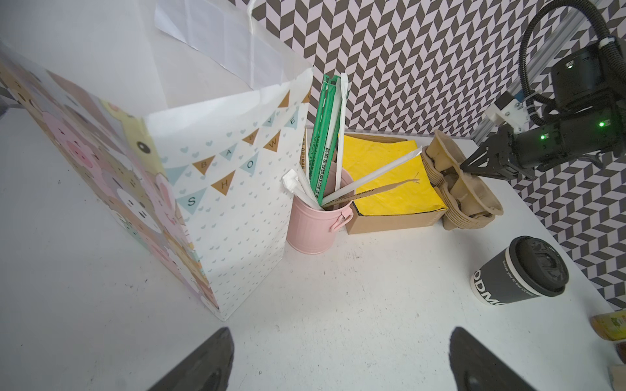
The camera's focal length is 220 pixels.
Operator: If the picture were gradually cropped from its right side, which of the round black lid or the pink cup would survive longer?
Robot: the pink cup
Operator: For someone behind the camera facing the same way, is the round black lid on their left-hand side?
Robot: no
